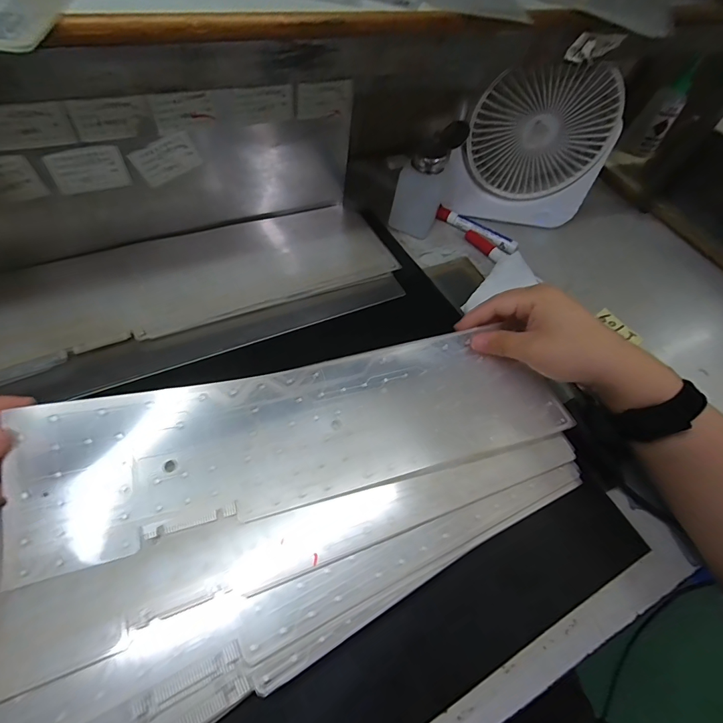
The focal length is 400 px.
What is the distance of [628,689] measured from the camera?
1010 millimetres

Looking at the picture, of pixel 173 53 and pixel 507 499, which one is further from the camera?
pixel 507 499

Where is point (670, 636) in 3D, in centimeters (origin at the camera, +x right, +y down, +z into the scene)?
(76.5, 68.2, 98.9)

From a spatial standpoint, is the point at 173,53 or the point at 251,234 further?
the point at 251,234

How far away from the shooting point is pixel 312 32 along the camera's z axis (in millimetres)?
232

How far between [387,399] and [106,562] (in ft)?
0.73

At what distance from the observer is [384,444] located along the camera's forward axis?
313 mm

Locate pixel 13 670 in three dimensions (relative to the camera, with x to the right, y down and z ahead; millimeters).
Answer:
(-193, 172, 222)

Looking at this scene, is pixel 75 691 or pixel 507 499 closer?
pixel 75 691

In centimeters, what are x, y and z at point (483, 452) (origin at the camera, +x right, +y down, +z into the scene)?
(9.7, 7.2, 31.6)

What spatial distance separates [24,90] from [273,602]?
31.6 centimetres

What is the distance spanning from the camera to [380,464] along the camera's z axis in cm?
30.2

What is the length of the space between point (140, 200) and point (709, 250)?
2.534 ft

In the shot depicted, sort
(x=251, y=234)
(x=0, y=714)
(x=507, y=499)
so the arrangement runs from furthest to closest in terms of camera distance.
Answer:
(x=251, y=234)
(x=507, y=499)
(x=0, y=714)

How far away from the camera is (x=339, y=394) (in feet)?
1.10

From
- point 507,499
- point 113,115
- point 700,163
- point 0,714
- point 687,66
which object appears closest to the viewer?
point 0,714

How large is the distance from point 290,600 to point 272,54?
0.33m

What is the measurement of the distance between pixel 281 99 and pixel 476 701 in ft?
1.72

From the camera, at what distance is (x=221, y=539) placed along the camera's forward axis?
267 millimetres

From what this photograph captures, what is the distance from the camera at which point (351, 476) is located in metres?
0.30

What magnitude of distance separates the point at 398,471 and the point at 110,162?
0.38 metres

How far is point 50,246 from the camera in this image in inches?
15.79

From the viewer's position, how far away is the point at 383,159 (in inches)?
24.09
